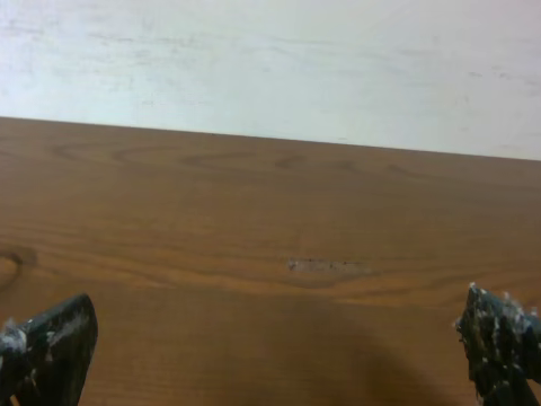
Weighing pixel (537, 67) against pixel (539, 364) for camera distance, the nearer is pixel (539, 364).
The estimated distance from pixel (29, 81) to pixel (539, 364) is 68 cm.
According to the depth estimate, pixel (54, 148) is 53 cm from the camera.
